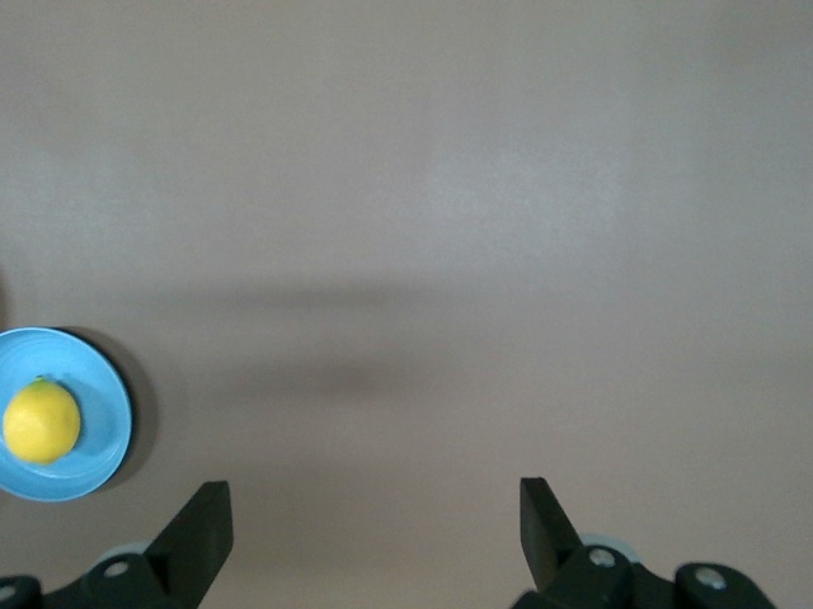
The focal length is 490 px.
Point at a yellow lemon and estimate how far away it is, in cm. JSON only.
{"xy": [42, 421], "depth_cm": 50.6}
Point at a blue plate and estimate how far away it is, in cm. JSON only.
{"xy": [108, 419], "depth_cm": 55.4}
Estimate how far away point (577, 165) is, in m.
0.501
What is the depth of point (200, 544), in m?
0.126
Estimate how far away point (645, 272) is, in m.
0.512
